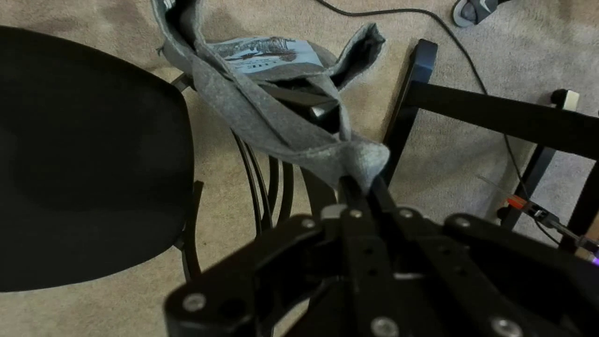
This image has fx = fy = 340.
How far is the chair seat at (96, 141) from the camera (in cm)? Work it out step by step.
Actual size ~ 42.8 cm
Edge pixels: (96, 50), (96, 277)
Size in the image = 277 - 50 = 227 px
Depth = focal length * actual size / size in the image = 340 * 42.8 / 227 = 64.1 cm
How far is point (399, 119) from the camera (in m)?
1.223
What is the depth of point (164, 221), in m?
0.675
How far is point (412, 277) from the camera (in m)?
0.097
